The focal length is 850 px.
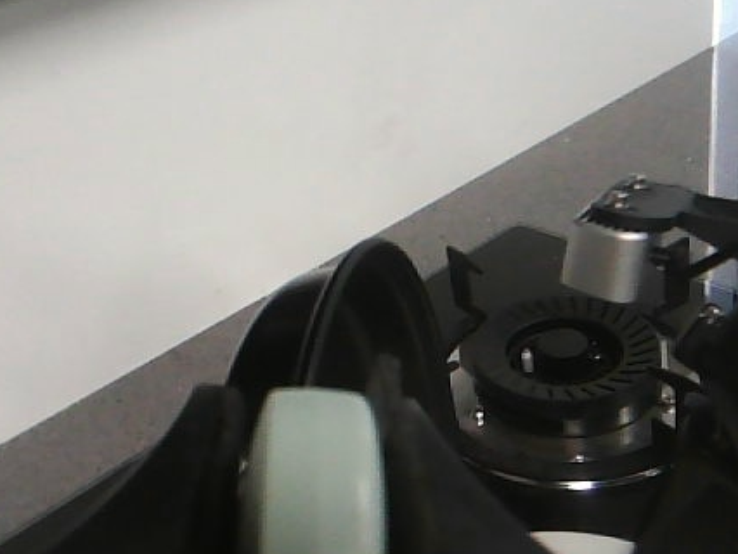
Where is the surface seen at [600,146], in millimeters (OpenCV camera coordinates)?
(232, -132, 875)

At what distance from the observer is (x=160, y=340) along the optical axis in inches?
26.32

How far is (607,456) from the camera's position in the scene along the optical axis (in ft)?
1.580

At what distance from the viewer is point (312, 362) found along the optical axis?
0.600 feet

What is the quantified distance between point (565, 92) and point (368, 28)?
28.4cm

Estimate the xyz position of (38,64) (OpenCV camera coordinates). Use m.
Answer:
(-0.213, -0.137, 0.536)

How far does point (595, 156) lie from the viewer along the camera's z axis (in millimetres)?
857

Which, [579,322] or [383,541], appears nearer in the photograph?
[383,541]

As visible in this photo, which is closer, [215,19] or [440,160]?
[215,19]

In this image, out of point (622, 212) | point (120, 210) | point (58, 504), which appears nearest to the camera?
point (622, 212)

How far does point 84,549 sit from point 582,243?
23.7 centimetres

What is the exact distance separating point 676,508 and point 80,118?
440 millimetres

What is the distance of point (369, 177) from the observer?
29.90 inches

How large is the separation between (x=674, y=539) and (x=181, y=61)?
453 millimetres

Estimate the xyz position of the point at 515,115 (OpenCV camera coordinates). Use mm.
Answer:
(146, -162, 861)

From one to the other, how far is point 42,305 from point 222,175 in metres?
0.167

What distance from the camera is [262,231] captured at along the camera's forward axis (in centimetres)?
70.0

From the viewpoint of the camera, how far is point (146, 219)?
2.049ft

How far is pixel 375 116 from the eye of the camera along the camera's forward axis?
741mm

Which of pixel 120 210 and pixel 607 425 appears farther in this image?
pixel 120 210

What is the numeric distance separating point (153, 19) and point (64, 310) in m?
0.216

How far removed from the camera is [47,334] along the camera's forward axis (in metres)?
0.602

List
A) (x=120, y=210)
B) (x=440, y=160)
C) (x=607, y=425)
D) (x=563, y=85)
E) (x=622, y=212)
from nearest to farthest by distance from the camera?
(x=622, y=212)
(x=607, y=425)
(x=120, y=210)
(x=440, y=160)
(x=563, y=85)
